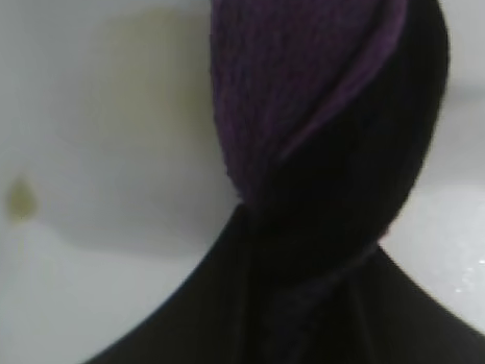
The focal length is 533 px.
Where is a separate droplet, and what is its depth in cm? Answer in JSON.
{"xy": [21, 197], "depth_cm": 14.0}
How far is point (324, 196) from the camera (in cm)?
9.2
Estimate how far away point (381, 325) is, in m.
0.072
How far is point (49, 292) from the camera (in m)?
0.146
